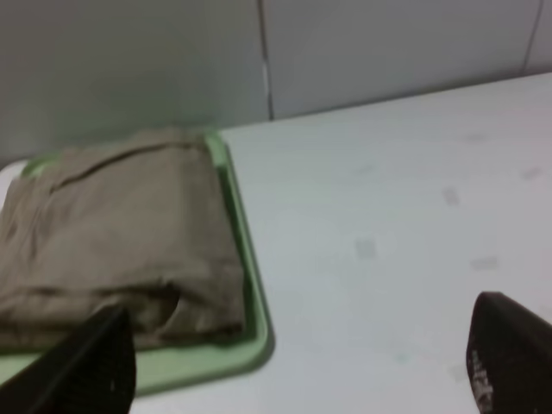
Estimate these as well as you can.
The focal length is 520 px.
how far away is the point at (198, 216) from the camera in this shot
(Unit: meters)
0.533 m
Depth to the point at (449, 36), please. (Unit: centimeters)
71.2 cm
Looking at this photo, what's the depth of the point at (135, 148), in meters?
0.606 m
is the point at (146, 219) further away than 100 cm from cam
no
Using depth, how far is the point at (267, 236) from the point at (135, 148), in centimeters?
18.4 cm
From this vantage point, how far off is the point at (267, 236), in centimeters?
58.3 cm
